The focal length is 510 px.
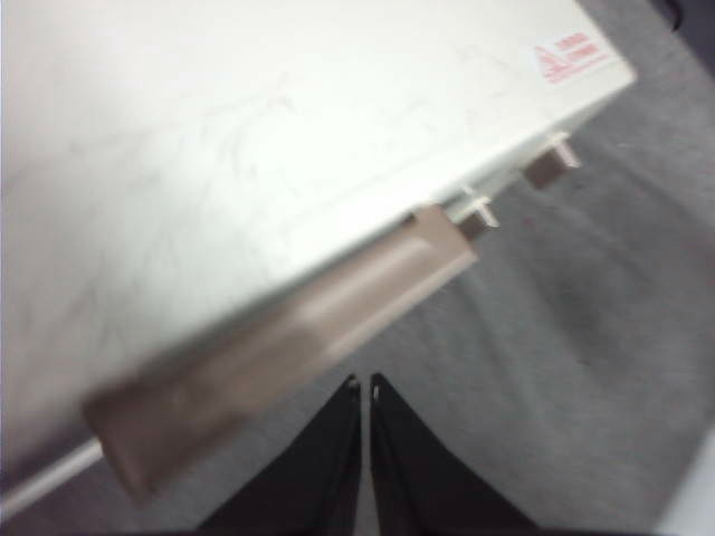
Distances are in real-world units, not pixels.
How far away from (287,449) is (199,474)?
252mm

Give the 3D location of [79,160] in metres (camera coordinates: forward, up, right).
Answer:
(0.139, 0.030, -0.078)

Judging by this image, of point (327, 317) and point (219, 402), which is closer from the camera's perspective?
point (219, 402)

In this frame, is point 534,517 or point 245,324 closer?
point 245,324

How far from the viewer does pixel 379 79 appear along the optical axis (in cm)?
19.0

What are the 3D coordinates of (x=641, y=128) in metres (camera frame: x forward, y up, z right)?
(0.604, 0.166, 0.327)

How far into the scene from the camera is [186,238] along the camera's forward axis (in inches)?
5.58

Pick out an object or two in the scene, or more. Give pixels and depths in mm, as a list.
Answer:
- handle (280, 334): 154 mm

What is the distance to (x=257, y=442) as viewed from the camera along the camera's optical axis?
32.3cm

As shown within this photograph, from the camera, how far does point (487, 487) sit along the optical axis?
7.3cm

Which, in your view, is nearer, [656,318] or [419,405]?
[419,405]

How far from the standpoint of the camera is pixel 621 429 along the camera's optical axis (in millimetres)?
433

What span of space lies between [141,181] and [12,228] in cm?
3.3

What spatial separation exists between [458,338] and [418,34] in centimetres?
25.5

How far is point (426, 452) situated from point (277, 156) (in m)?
0.109

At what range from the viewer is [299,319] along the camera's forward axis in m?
0.158

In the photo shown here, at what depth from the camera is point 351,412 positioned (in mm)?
99

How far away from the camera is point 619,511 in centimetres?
40.3
